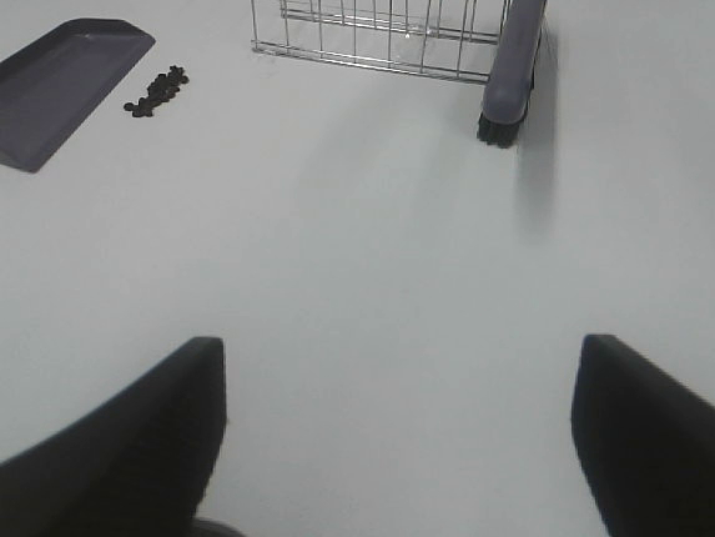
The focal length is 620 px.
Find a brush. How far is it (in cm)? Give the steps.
Pixel: (514, 44)
Edge pixels: (497, 49), (534, 56)
Size in the image = √((534 - 497)² + (56 - 49)²) = 38 px
Real size ≈ 3.0 cm
Depth = focal length · real size / size in the image = 620 · 3.0 / 38 = 48.9 cm
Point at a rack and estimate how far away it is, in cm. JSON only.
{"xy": [376, 14], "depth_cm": 72.3}
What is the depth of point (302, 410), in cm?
38.0
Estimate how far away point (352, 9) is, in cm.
72.7
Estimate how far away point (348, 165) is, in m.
0.537
